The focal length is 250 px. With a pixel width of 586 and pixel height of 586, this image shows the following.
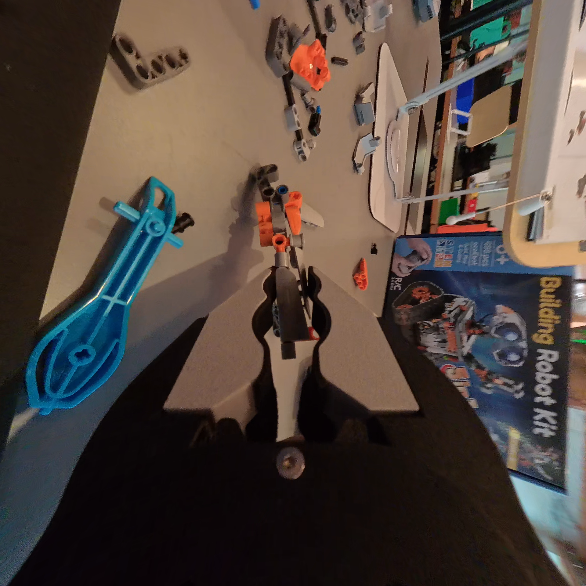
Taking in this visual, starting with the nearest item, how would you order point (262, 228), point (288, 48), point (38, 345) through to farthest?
1. point (38, 345)
2. point (262, 228)
3. point (288, 48)

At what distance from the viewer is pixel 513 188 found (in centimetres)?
28.1

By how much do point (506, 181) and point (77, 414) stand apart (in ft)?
1.745

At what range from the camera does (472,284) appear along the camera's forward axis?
14.46 inches

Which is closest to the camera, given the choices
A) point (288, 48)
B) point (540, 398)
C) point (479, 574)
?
point (479, 574)

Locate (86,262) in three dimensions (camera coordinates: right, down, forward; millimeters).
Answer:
(-80, -12, 95)

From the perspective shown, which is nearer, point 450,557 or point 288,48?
point 450,557

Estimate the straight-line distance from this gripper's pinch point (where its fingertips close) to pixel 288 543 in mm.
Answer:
126

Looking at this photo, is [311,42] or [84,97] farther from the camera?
[311,42]

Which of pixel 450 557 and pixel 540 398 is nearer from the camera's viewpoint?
pixel 450 557

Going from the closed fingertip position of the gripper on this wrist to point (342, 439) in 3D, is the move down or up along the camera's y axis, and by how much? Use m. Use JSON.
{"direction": "down", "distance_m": 0.049}

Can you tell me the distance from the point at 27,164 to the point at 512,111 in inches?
98.12

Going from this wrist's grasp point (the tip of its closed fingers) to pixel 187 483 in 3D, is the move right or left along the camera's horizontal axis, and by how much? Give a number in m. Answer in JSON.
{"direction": "left", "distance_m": 0.020}

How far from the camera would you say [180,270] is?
0.415ft

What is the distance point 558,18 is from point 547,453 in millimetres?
454

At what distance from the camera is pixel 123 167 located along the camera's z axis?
102 mm

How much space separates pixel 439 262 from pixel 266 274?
0.376 m

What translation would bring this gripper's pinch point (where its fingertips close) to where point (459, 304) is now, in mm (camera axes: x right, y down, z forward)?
(249, 33, 217)

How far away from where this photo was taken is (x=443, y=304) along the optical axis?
0.380 m

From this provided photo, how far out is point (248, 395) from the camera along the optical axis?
0.068 meters

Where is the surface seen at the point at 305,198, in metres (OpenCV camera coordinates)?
(0.011, -0.081, 0.211)

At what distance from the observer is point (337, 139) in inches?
9.77

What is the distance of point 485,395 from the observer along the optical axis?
327 millimetres

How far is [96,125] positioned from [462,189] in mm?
4481

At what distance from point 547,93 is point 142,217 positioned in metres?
0.388

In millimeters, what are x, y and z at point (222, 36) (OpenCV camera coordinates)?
(-39, -141, 135)

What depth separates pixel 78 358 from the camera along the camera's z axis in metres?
0.089
